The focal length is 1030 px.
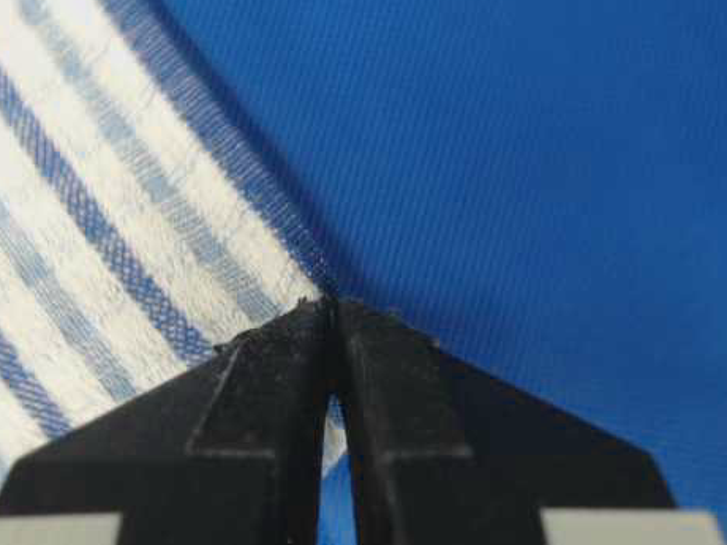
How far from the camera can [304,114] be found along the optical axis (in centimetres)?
18.3

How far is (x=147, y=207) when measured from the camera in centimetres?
18.2

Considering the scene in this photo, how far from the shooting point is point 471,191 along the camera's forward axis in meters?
0.18

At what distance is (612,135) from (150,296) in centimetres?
8.6

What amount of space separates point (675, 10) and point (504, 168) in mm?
42

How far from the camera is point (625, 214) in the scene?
18.2 cm

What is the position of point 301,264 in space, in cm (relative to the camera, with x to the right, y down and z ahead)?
(-1.1, -0.1, 18.0)

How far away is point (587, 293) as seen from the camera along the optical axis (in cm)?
18.0

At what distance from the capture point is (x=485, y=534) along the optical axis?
0.08 meters

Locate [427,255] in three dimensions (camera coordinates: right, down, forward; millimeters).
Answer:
(11, -3, 180)

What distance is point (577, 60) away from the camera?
0.607 feet

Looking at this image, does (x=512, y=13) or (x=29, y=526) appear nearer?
(x=29, y=526)

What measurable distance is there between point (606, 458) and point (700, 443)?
9.8cm

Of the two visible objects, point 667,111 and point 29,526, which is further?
point 667,111

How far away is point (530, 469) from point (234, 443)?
0.03 meters

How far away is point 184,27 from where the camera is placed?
186mm

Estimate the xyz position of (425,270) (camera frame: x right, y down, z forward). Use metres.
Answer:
(0.011, 0.000, 0.180)

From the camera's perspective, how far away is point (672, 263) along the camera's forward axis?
18.1cm

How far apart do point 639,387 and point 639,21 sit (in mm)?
65
